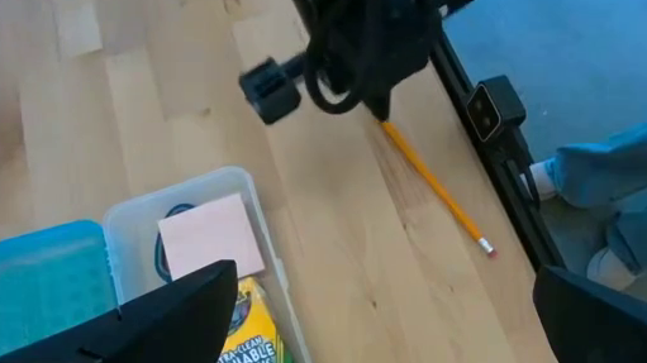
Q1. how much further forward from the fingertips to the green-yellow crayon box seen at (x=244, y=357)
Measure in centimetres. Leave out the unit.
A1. 15.9

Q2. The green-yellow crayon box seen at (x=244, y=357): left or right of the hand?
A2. left

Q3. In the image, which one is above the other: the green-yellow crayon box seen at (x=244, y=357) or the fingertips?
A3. the fingertips

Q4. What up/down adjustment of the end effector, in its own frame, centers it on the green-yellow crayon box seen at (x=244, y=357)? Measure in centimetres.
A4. down: 15.5

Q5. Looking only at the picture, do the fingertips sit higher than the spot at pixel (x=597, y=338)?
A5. yes

